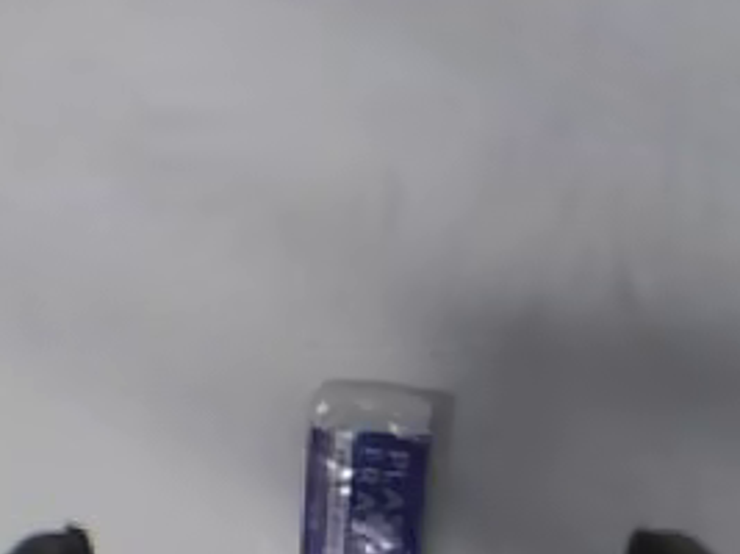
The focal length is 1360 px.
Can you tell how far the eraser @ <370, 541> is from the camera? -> About 23 centimeters.
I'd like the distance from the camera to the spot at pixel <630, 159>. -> The depth is 24 centimeters.
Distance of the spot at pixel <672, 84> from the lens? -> Maybe 24 centimeters.
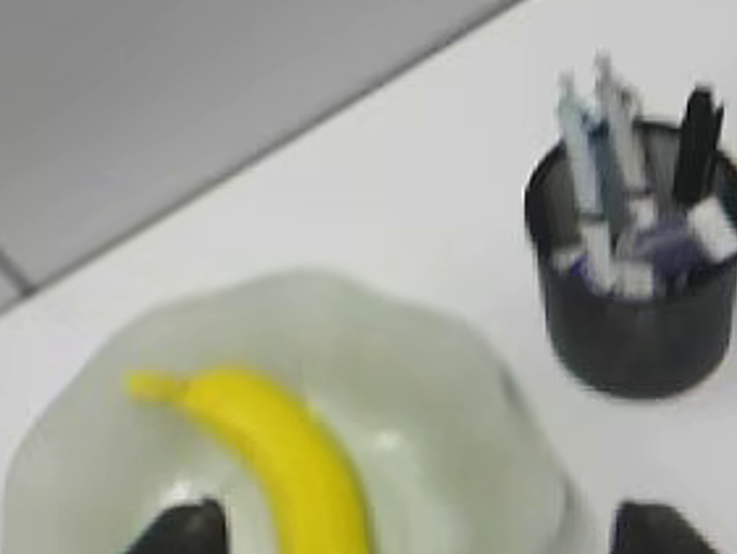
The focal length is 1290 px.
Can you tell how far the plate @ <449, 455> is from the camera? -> About 53 centimeters.
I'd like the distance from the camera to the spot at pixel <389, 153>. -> The depth is 62 centimeters.
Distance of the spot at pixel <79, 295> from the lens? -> Maybe 62 centimeters.
